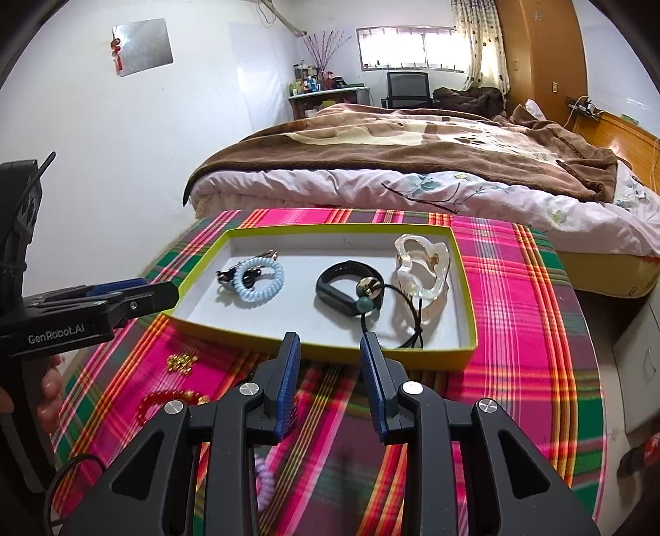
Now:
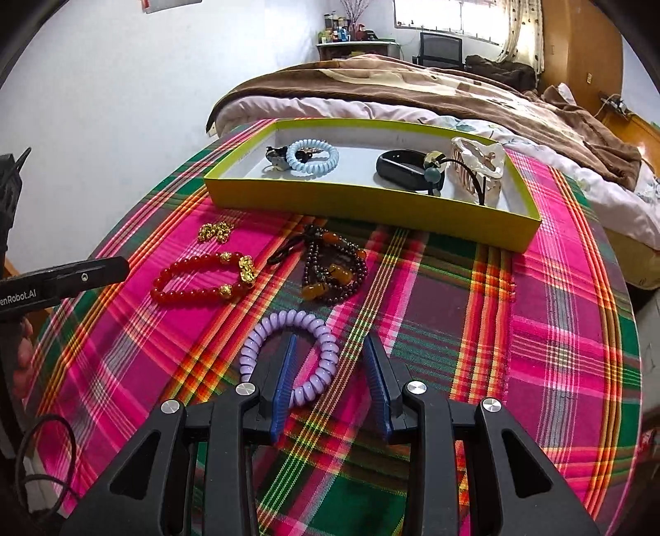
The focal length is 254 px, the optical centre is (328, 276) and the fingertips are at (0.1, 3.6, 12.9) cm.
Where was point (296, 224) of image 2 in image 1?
[243, 361]
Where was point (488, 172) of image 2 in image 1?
[424, 293]
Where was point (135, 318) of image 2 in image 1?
[128, 434]
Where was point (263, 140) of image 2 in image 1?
[217, 254]
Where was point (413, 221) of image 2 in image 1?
[344, 360]
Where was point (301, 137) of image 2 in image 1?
[253, 246]
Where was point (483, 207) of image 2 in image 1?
[414, 343]
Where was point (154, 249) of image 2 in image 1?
[134, 371]
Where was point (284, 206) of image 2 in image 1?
[233, 342]
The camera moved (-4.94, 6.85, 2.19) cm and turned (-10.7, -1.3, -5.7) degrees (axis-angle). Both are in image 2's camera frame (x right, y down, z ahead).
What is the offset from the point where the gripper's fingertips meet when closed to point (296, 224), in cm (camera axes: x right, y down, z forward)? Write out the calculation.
Same point in image 1: (243, 361)
Lens distortion: too large to triangulate
Estimated depth ≈ 19.5 cm
Right of the camera = (x - centre x) × depth / focal length = (296 - 328) × 19.5 / 254 = -2.5 cm
Down from the camera = (y - centre y) × depth / focal length = (224 - 276) × 19.5 / 254 = -4.0 cm
Offset = (right, down, depth) - fingertips = (-2.5, -4.0, 19.5) - (0.1, 3.6, 12.9) = (-2.6, -7.6, 6.6) cm
Between the fingers? no
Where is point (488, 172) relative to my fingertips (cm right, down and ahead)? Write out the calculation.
Same point in image 1: (424, 293)
Lens distortion: too large to triangulate
Estimated depth ≈ 15.8 cm
Right of the camera ≈ 12.6 cm
Down from the camera ≈ -8.2 cm
Offset = (right, down, depth) - fingertips = (12.6, -8.2, 15.8) - (0.1, 3.6, 12.9) = (12.5, -11.8, 2.9) cm
Between the fingers? no
